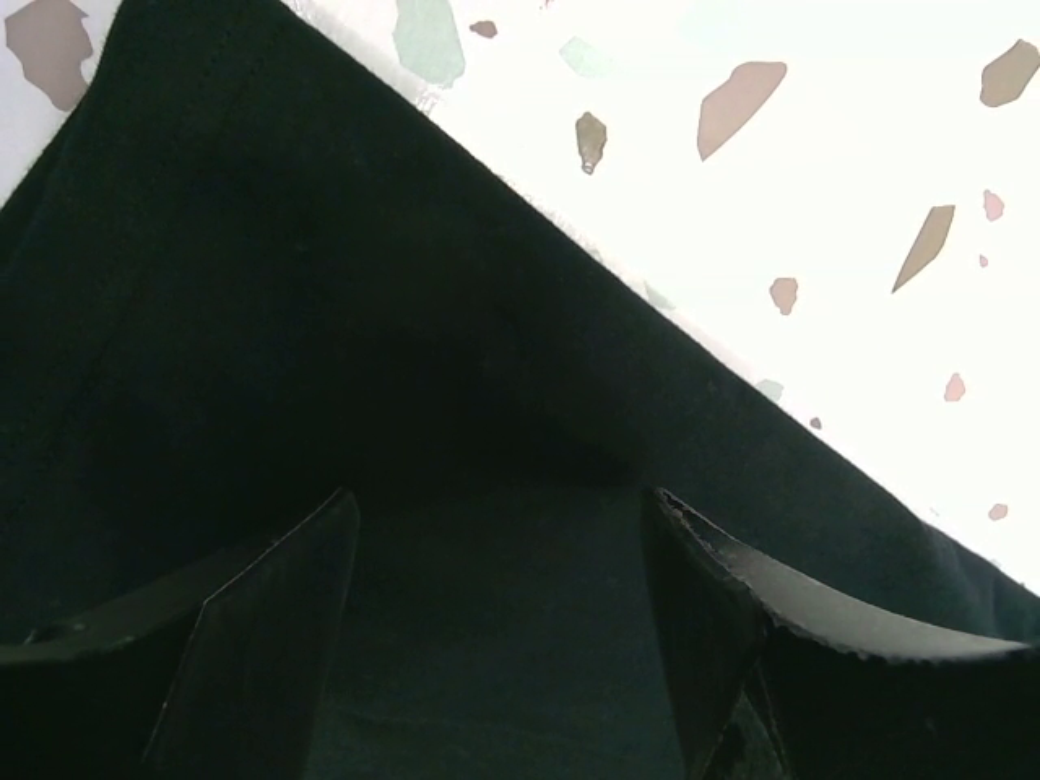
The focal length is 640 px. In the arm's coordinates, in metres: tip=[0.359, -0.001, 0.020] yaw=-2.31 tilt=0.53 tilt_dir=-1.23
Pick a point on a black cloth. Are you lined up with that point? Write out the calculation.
Black cloth: at (277, 299)
Going straight down, the gripper lands at: (485, 478)
Error right in the picture ≈ -0.043 m
Error up in the picture ≈ 0.047 m
Picture right, in the arm's axes = (cos(yaw), sin(yaw)) = (cos(-2.31), sin(-2.31)) = (-0.674, -0.739)
Picture up, in the arm's axes = (-sin(yaw), cos(yaw)) = (0.739, -0.674)
Move = error right × picture right + error up × picture up = -0.043 × (-0.674, -0.739) + 0.047 × (0.739, -0.674) = (0.064, 0.000) m
Target = tip + move = (0.359, -0.001) + (0.064, 0.000) = (0.423, -0.001) m
Length of the move = √(0.064² + 0.000²) = 0.064 m
Lined up (within 0.02 m)? 0.064 ≥ 0.02, so no
